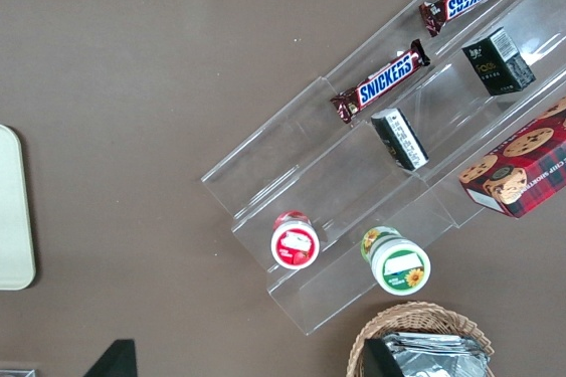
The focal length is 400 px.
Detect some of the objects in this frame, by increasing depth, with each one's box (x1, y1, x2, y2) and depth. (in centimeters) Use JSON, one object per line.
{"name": "white green-lidded cup", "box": [361, 226, 430, 296], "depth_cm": 36.5}
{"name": "white red-lidded cup", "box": [270, 211, 320, 269], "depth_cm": 39.6}
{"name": "chocolate candy bar", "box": [371, 109, 428, 171], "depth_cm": 42.9}
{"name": "chocolate candy bar", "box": [331, 39, 430, 123], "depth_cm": 49.6}

